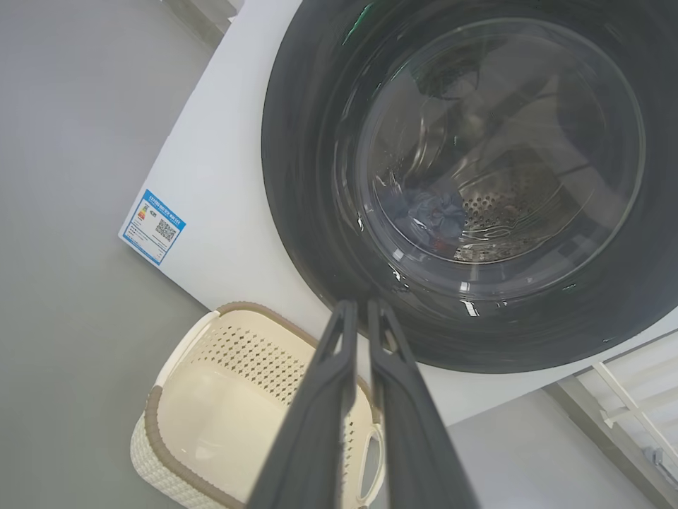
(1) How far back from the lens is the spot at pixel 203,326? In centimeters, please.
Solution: 40.3 cm
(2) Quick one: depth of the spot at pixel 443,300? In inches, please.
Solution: 17.4 in
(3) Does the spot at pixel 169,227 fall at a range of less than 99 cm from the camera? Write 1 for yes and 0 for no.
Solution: 1
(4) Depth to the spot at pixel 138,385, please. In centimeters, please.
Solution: 46.3 cm
